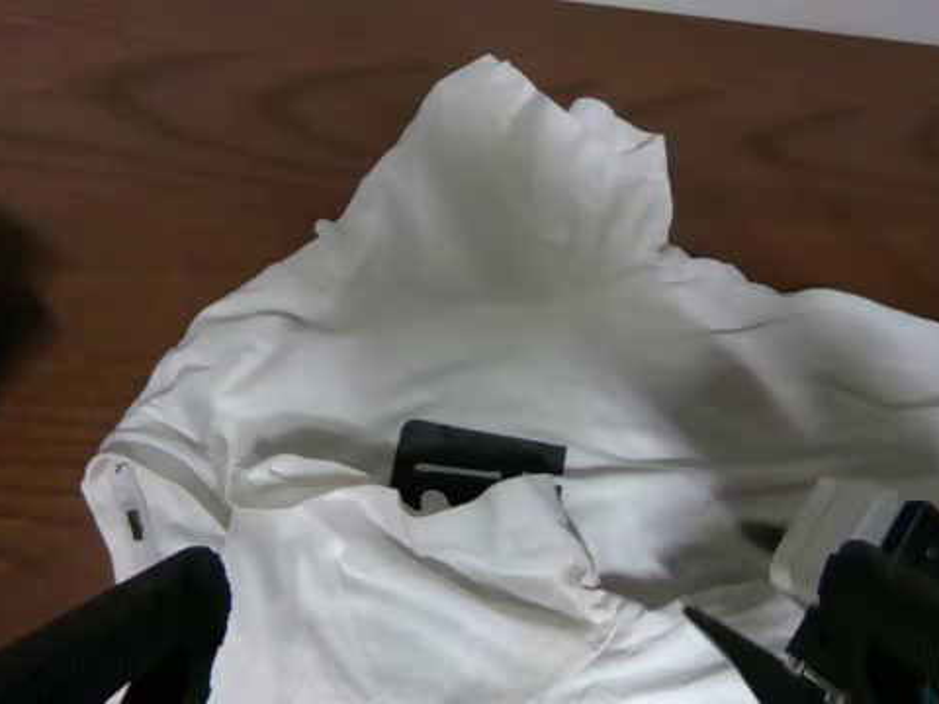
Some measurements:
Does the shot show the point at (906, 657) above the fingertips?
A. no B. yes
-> A
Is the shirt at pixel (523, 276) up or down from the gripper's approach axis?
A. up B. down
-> B
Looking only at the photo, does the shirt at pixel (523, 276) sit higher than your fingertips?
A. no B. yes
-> B
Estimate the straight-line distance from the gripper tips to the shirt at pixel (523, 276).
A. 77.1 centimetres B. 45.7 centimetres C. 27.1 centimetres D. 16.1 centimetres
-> C
